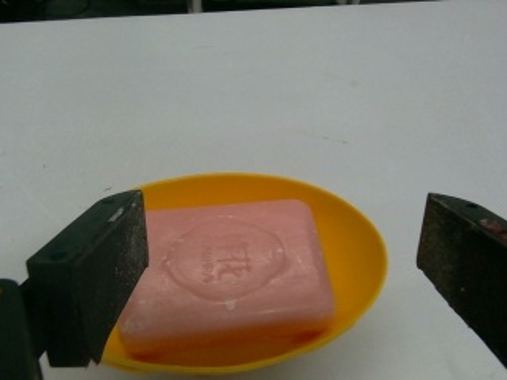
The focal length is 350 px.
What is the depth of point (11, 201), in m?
0.194
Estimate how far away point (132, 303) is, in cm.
11.8
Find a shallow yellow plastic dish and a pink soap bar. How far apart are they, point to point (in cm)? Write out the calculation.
Shallow yellow plastic dish: at (352, 244), depth ≈ 14.7 cm
Pink soap bar: at (233, 287), depth ≈ 12.1 cm
Offset across the image ≈ 5.1 cm
Depth offset = 14.7 − 12.1 = 2.6 cm
Total distance = √(offset across the image² + depth offset²) = √(5.1² + 2.6²) = 5.7 cm
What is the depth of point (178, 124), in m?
0.239
